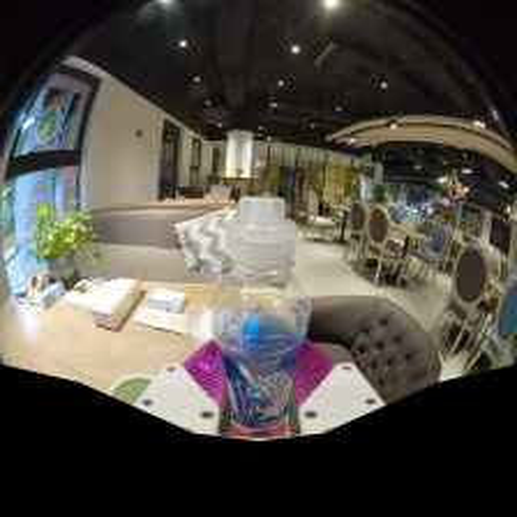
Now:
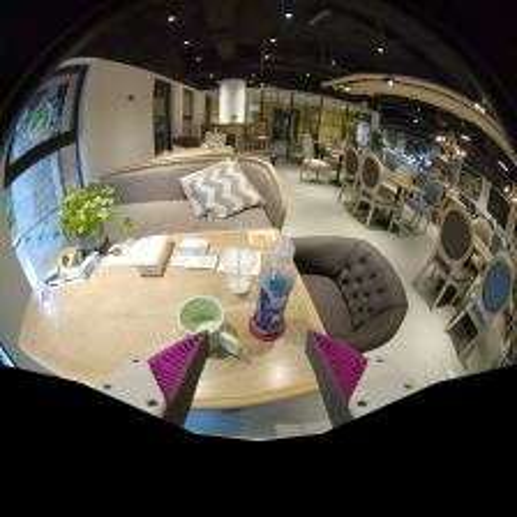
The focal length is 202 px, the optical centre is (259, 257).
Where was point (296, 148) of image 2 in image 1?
[301, 207]
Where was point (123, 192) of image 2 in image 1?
[115, 231]
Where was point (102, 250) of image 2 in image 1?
[69, 283]
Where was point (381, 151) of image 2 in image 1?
[385, 205]
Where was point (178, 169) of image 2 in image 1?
[175, 214]
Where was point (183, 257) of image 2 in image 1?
[150, 312]
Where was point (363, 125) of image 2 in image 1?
[366, 180]
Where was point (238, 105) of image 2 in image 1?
[245, 158]
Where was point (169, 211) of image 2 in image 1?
[159, 258]
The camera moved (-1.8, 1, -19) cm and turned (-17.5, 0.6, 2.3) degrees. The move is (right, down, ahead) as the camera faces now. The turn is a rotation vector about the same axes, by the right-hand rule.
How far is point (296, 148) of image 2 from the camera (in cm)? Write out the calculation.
Same point in image 1: (301, 207)
Lens distortion: too large to triangulate
Depth ~ 540.8 cm
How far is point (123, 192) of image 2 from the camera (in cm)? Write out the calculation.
Same point in image 1: (115, 231)
Lens distortion: too large to triangulate
Depth ~ 141.8 cm
